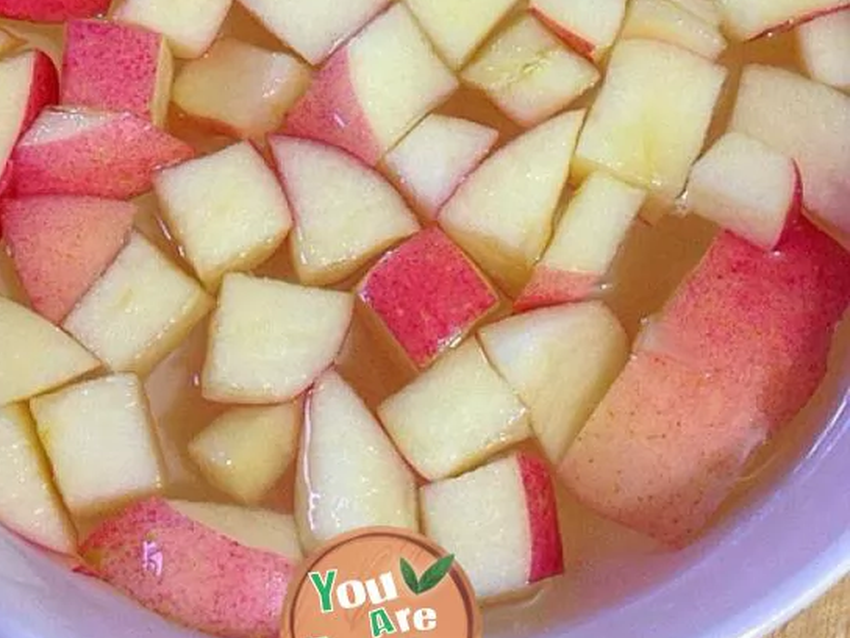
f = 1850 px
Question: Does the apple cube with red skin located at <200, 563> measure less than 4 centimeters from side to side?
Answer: Yes

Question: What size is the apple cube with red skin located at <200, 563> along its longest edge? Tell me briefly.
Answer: close to 3 centimeters

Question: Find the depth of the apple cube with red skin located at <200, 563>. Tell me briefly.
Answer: 29 centimeters, roughly.

